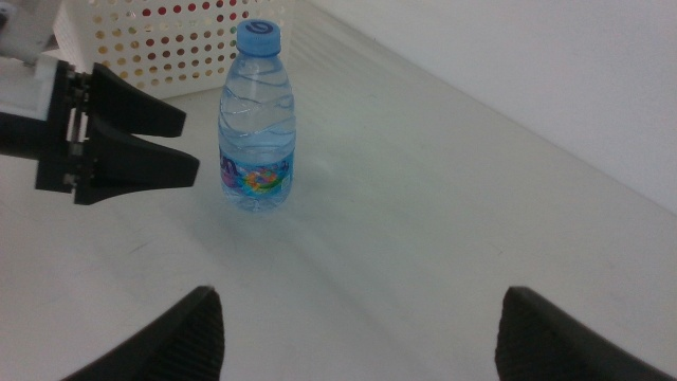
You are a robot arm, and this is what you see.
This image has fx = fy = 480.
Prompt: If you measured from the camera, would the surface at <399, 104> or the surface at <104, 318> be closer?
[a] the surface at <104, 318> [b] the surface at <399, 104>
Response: a

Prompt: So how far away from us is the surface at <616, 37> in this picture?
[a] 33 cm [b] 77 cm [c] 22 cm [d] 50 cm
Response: d

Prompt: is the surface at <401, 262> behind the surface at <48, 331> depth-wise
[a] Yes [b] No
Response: a

